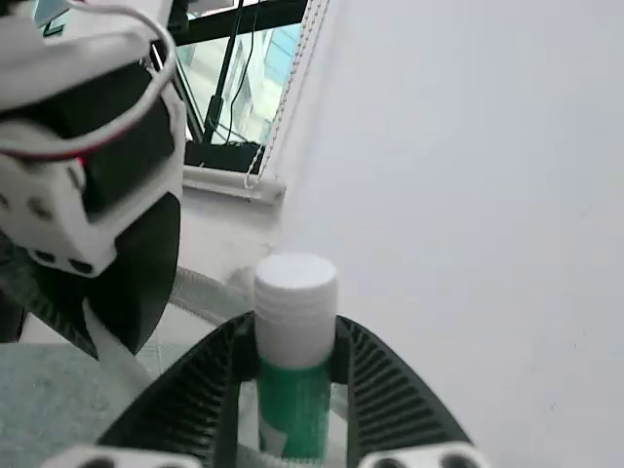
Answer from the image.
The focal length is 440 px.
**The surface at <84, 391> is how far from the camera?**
Estimated at 0.445 m.

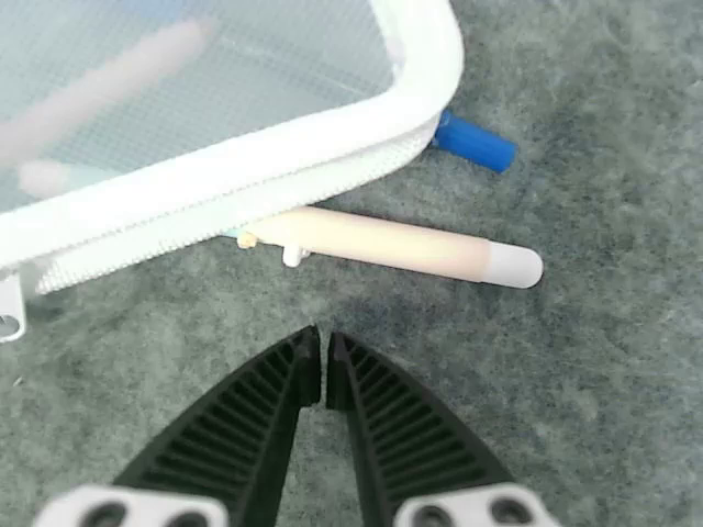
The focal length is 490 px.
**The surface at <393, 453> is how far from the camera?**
Estimated at 0.086 m.

